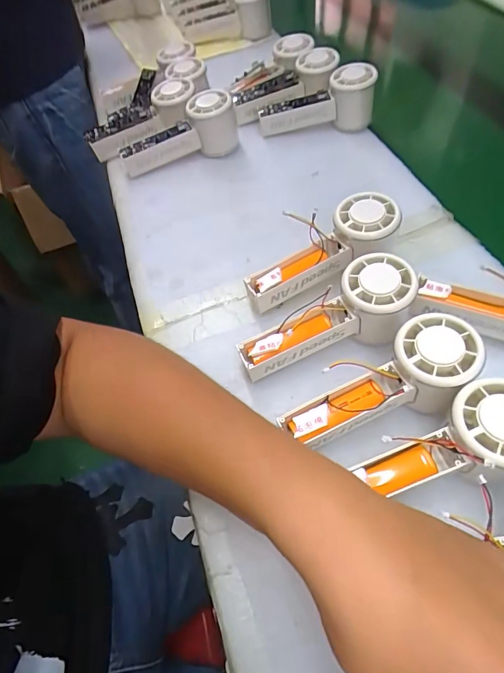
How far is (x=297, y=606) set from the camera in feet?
0.808

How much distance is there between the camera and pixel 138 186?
0.499 meters

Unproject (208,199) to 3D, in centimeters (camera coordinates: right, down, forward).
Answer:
(-4.9, -15.5, 46.3)

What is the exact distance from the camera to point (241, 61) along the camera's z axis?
702mm

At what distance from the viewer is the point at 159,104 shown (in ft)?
1.703

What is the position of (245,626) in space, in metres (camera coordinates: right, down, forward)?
(-0.004, 0.176, 0.248)

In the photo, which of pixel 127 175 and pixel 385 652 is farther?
pixel 127 175

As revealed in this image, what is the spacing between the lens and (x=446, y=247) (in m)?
0.404

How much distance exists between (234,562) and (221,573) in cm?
1.0

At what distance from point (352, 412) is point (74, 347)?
0.647 ft

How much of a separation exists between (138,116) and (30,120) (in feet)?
0.783

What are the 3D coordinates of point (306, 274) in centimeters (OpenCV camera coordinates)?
(4.9, -5.5, 36.5)

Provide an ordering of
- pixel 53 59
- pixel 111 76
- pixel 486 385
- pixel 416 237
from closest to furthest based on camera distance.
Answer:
pixel 486 385
pixel 416 237
pixel 53 59
pixel 111 76

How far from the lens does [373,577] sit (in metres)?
0.156

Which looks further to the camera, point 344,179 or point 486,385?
point 344,179

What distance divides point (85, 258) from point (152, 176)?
0.708m

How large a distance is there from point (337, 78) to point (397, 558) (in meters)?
0.557

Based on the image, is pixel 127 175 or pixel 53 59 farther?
pixel 53 59

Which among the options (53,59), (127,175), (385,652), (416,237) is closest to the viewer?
(385,652)

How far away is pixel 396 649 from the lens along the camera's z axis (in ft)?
0.507

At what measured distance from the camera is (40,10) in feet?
1.983

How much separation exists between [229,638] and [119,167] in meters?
0.510

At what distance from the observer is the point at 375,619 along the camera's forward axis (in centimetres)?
15.5
